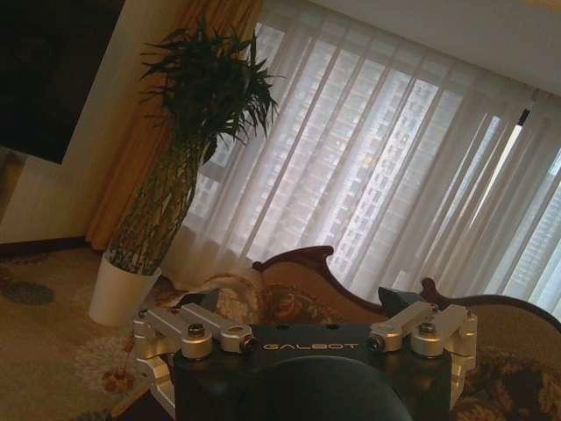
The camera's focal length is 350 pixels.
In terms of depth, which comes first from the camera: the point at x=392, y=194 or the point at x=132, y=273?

The point at x=132, y=273.

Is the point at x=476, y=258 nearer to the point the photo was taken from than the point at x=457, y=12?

No.

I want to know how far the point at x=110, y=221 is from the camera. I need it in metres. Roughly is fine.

Roughly 2.6m.

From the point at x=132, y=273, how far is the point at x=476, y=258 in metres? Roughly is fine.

Roughly 2.2m.

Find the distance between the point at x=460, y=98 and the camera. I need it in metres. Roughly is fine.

Roughly 2.4m.

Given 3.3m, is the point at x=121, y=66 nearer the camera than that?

Yes.

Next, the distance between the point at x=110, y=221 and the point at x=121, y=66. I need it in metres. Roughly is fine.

Roughly 1.1m.

